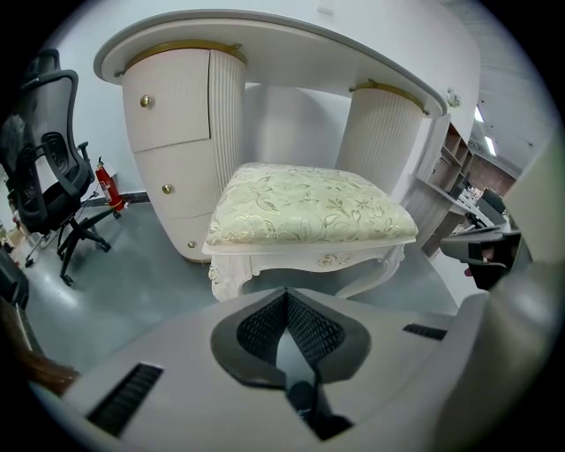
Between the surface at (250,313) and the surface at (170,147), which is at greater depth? surface at (170,147)
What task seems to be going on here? The gripper is facing a padded stool in front of a desk, perhaps to move the stool, but the exact task isn't clear.
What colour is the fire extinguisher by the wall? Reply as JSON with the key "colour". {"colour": "red"}
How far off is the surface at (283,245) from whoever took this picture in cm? 14.5
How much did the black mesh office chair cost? The photo can't show what the chair cost, so I can't tell.
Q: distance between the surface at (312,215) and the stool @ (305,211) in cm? 1.1
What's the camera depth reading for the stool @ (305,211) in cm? 15.4
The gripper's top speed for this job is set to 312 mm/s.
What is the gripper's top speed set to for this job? The gripper's top speed is set to 312 mm/s.
